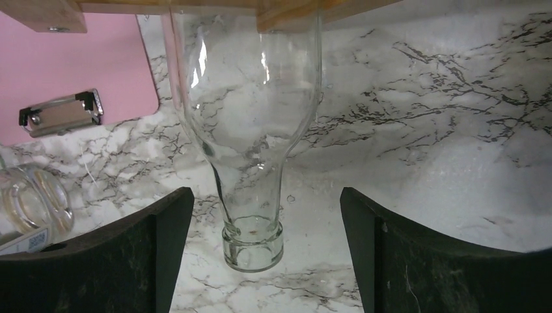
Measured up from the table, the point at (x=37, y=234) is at 1.4 in.
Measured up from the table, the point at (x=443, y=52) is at 0.0 in.
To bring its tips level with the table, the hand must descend 1.9 in.
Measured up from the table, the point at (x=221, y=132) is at 0.7 in.
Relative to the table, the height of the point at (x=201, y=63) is 0.6 in.
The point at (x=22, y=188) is 0.9 in above the table.
